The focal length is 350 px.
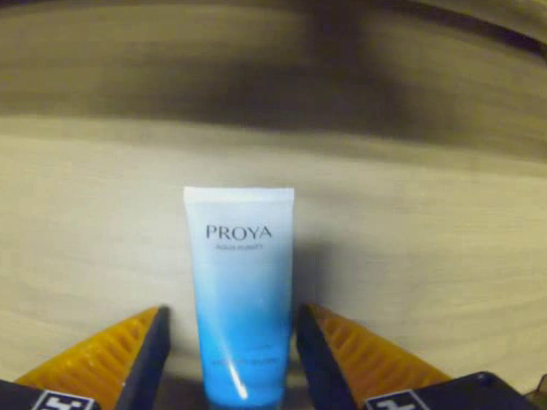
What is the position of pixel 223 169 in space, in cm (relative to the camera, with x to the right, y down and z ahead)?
(-2.2, -1.8, 15.4)

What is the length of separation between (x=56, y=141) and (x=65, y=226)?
1.99 inches

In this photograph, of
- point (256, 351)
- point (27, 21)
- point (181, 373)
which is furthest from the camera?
point (27, 21)

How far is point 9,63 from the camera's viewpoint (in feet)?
0.51

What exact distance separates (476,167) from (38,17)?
299 millimetres

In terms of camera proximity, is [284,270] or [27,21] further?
[27,21]

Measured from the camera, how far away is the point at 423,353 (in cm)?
14.3

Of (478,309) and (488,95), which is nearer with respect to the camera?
(478,309)

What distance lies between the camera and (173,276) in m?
0.14

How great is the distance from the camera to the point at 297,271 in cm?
14.8

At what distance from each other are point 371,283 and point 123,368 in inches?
4.24

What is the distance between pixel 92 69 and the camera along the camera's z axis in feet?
0.52

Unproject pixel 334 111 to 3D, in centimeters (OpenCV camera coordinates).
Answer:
(3.1, -5.3, 16.6)

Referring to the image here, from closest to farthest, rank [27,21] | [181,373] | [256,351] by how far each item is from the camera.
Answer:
[256,351]
[181,373]
[27,21]

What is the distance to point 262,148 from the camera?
6.20 inches

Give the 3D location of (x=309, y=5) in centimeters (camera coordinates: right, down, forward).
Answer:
(2.6, -14.0, 18.3)

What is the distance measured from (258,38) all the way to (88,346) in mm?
189

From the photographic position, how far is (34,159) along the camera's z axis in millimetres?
145

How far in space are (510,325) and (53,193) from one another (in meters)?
0.25

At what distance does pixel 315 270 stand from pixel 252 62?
123 mm

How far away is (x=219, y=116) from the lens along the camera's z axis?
0.16 m

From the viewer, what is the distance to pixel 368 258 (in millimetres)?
151

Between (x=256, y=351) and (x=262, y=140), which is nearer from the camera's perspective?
(x=256, y=351)
